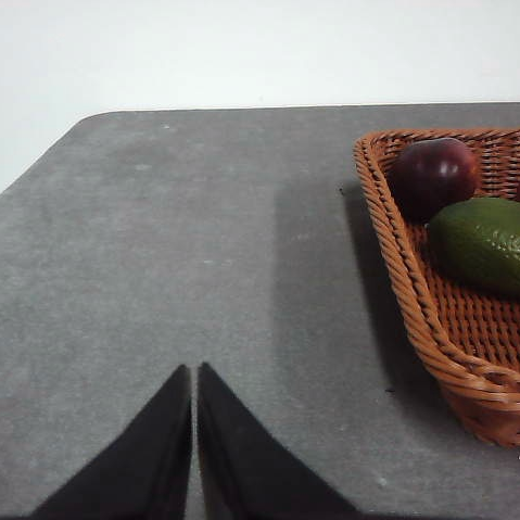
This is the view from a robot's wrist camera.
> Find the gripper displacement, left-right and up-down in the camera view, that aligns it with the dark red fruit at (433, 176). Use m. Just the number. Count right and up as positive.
(0.169, 0.003)
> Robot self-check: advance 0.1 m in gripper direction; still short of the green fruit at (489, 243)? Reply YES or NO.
YES
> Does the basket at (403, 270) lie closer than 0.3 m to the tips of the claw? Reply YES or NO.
YES
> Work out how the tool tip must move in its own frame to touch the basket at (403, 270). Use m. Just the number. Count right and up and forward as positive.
(0.104, -0.021, 0.126)
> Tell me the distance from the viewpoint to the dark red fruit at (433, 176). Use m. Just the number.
0.353
